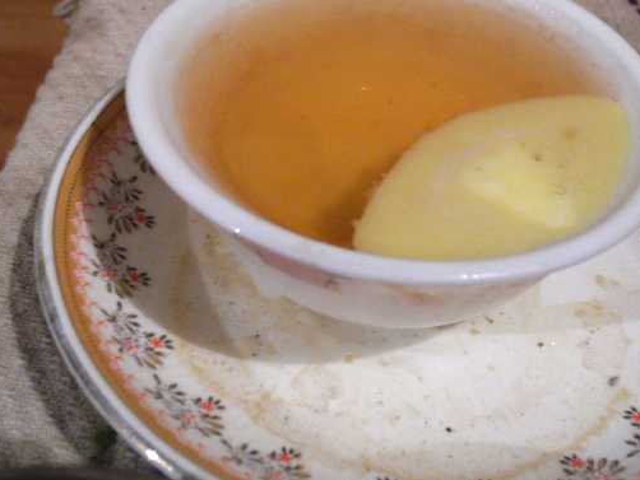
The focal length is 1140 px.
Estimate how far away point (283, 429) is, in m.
0.238
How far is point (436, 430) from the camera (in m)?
0.242
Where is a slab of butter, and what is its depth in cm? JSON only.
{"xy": [499, 180], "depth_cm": 25.2}
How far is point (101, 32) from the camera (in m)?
0.368
